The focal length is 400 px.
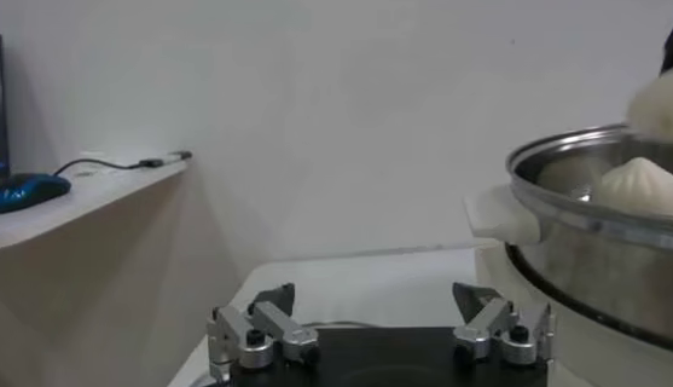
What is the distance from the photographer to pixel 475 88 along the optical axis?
597 millimetres

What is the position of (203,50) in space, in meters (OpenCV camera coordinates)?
(-0.218, -0.236, 0.664)

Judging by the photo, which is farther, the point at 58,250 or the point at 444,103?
the point at 58,250

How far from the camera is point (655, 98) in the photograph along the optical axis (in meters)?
0.242

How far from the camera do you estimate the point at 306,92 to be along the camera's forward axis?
65.0cm

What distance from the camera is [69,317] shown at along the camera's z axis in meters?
0.886

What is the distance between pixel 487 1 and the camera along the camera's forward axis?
22.03 inches

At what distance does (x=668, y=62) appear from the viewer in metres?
0.265

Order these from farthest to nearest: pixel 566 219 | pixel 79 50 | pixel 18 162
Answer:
pixel 18 162 → pixel 79 50 → pixel 566 219

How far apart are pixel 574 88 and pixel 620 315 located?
458mm

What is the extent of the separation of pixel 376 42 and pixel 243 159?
0.975 feet

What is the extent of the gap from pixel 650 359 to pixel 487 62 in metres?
0.474

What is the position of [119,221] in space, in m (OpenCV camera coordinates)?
(-0.424, 0.056, 0.790)

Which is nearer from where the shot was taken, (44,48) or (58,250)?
(44,48)

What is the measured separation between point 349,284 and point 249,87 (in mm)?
360

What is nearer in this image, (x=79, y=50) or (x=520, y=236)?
(x=520, y=236)

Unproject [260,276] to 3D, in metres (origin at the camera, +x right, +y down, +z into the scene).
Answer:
(-0.130, 0.142, 0.687)

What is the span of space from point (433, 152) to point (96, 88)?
23.70 inches

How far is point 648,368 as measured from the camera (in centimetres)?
21.2

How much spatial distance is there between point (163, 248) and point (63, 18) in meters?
0.435

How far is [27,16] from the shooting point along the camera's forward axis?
70.8cm

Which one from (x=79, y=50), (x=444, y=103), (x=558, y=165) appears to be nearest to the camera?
(x=558, y=165)

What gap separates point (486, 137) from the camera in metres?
0.614
